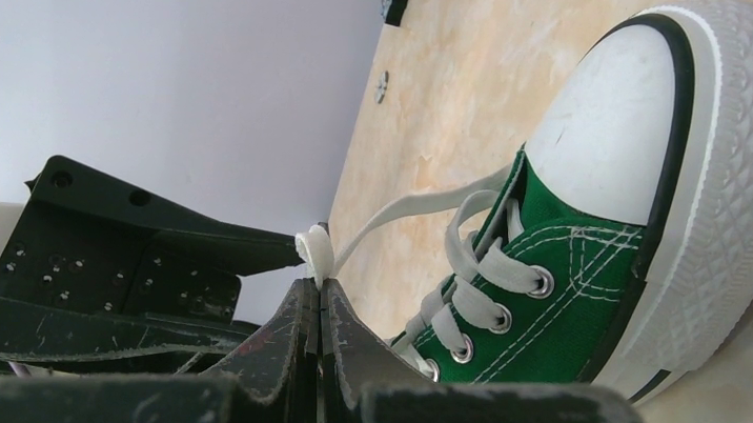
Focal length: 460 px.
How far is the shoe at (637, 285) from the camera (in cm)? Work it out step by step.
Actual size ~ 8.1 cm
Edge pixels: (536, 132), (692, 369)
Size in the image = sqrt((692 - 536)**2 + (369 - 132)**2) = 284 px
Distance = focal length * actual size / size in the image = 460 * 8.1 / 284 = 13.1 cm
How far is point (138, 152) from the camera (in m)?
0.743
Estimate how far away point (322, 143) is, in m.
0.753
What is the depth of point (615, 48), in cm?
12.7
